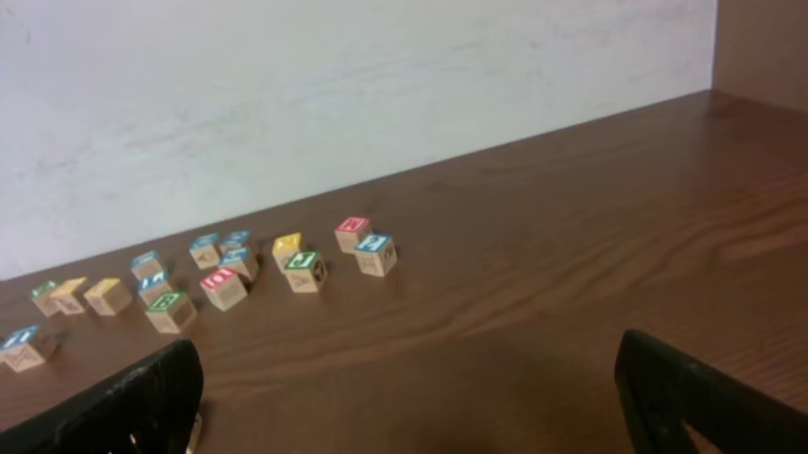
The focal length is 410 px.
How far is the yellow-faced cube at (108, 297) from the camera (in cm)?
47.6
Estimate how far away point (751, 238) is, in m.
0.34
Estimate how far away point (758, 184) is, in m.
0.40
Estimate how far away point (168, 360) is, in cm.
8.3
